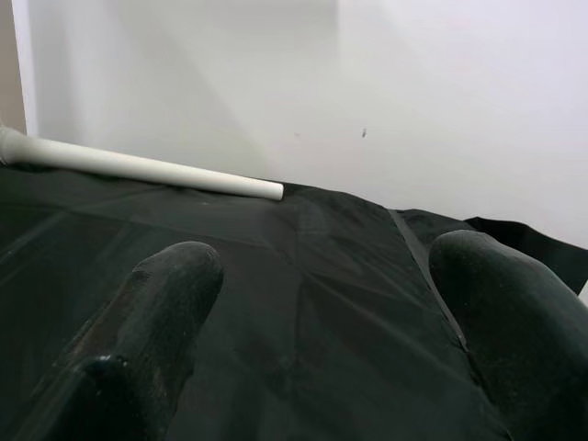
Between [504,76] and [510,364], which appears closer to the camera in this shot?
[510,364]

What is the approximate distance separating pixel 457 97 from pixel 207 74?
36.9 centimetres

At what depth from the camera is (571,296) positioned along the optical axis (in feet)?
0.22

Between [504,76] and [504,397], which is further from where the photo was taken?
[504,76]

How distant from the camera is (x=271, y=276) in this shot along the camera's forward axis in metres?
0.30

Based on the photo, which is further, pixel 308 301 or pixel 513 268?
pixel 308 301

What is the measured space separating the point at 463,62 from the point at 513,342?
54.9 cm

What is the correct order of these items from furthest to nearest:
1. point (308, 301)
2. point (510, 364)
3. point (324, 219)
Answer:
point (324, 219)
point (308, 301)
point (510, 364)

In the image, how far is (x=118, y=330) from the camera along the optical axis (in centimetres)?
6.1

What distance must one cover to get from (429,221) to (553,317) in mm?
513

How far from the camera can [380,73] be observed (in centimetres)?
53.4

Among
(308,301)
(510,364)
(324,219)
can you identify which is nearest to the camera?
(510,364)

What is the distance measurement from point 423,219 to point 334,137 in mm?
182

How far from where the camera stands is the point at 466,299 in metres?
0.09

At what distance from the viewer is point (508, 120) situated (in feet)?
1.78

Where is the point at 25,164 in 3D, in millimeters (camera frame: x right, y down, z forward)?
(-335, -63, 457)

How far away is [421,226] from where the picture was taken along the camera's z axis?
0.53m

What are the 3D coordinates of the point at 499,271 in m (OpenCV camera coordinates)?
(0.042, 0.012, 0.076)

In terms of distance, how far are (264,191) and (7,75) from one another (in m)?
0.38

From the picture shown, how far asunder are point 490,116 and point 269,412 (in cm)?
52.8

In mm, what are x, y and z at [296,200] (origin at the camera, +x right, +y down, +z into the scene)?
(2, -22, 542)

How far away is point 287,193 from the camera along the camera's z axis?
56.6 centimetres

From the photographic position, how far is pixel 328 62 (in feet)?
1.75
